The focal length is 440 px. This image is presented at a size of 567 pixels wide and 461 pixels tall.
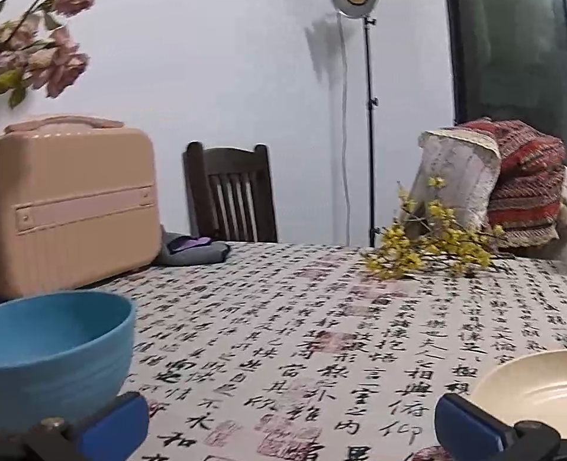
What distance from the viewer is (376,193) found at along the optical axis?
198.8 centimetres

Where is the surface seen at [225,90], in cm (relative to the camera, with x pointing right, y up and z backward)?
(-17.4, 42.9, -128.6)

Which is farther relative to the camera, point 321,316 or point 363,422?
point 321,316

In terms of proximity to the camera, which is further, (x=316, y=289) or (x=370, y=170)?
(x=370, y=170)

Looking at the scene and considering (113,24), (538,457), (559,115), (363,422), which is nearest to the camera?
(538,457)

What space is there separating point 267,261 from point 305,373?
427 millimetres

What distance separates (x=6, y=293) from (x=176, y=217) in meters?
0.601

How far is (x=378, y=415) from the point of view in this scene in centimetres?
27.1

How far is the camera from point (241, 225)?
1.307 meters

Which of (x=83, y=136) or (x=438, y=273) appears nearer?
(x=83, y=136)

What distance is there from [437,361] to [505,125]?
3.724 feet

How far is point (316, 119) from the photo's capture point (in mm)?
1944

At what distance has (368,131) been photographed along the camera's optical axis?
6.331 feet

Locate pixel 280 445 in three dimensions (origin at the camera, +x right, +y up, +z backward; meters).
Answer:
(-0.002, -0.130, -0.245)

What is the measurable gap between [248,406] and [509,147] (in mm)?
1123

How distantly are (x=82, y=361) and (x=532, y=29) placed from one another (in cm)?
238.6

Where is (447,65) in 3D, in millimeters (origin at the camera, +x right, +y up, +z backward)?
(773, 816, -1913)

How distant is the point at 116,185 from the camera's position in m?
0.651

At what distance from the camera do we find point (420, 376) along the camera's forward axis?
0.323 metres

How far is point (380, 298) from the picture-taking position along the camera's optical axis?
0.530 metres

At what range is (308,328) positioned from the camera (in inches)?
17.25

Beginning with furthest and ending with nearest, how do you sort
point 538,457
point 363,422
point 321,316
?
point 321,316 > point 363,422 > point 538,457

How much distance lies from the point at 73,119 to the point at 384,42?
1.743m
